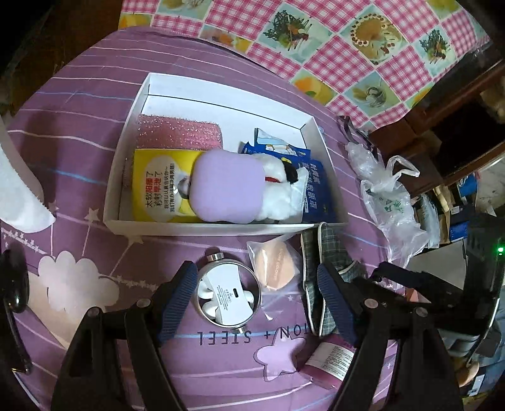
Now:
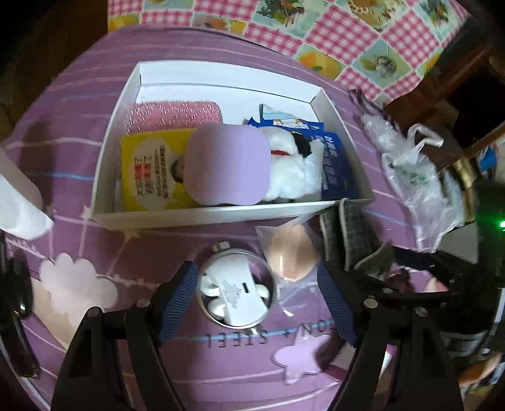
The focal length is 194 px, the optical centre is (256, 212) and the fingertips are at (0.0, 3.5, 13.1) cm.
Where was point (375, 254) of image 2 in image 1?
[345, 270]
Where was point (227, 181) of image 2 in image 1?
[227, 203]
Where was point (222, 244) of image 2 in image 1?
[217, 254]
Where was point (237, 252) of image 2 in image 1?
[229, 262]
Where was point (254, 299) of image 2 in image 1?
[242, 303]
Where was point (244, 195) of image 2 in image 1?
[240, 215]
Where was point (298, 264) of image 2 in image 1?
[279, 275]
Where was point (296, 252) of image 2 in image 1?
[278, 265]
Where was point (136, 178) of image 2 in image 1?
[147, 191]
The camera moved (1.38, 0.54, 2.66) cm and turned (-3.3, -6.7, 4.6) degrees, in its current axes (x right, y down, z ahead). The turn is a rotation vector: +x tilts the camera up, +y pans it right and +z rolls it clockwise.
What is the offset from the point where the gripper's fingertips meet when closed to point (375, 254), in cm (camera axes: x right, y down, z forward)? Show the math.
In image 1: (345, 270)
Lens distortion: too large to triangulate
Depth ≈ 15.0 cm
Right of the camera ≈ 10.8 cm
Down from the camera ≈ 3.9 cm
From the fingertips = (right, down, depth) - fingertips = (10.8, 3.9, 15.0) - (0.0, 3.5, 13.1) = (10.8, 0.4, 1.9) cm
Is that point where the fingertips would close? no
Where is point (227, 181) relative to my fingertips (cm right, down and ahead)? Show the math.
In image 1: (227, 203)
Lens distortion: small
Without the rotation = (227, 203) rotated by (3.3, 6.7, -4.6) degrees = (249, 193)
Parallax in x = 249 - 227 = 22 px
Pixels from centre = 249 - 256 = -7 px
Depth = (focal length · move right - pixels from centre · move ahead) / parallax = (194 · 1.38 - (-7) · 2.66) / 22 = (267.72 - (-18.62)) / 22 = 286.34 / 22 = 13.0 cm
Right of the camera = (x - centre x) · depth / focal length = (227 - 256) · 13.0 / 194 = -1.9 cm
Down from the camera = (y - centre y) · depth / focal length = (181 - 212) · 13.0 / 194 = -2.1 cm
From the fingertips = (right, down, depth) - fingertips = (-1.9, -2.1, 13.0) - (0.0, 3.5, 13.1) = (-1.9, -5.6, -0.1) cm
Is that point where the fingertips would close? no
